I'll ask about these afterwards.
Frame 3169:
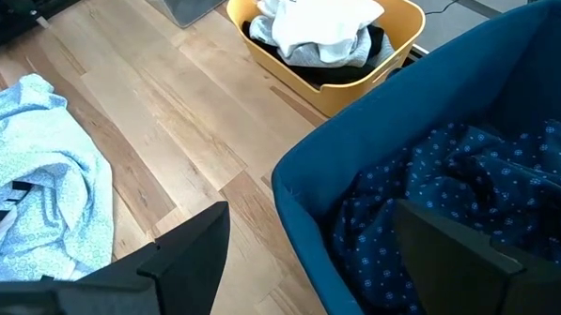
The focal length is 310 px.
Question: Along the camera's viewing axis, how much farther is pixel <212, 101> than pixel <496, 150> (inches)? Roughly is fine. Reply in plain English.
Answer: Close to 7 inches.

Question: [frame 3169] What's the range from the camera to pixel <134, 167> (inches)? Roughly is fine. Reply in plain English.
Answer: It's about 15 inches away.

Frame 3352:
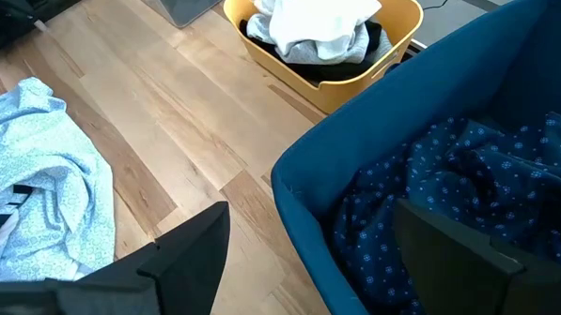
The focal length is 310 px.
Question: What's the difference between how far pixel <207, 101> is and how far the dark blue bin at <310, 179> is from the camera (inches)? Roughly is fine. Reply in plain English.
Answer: It's 7 inches deeper.

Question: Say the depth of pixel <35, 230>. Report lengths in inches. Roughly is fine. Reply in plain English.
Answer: Maybe 12 inches.

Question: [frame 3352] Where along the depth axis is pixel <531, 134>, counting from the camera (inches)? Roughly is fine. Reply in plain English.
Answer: It's 9 inches away.

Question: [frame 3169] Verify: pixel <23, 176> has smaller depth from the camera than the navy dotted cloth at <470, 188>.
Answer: No

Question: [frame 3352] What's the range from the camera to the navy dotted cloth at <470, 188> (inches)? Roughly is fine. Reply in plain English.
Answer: I'd say 8 inches.

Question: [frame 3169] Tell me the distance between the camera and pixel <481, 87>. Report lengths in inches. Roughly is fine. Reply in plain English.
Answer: I'd estimate 11 inches.

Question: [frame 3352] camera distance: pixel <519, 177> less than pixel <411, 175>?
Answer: Yes

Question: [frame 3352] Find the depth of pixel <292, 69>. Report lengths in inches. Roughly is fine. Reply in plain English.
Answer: 14 inches.

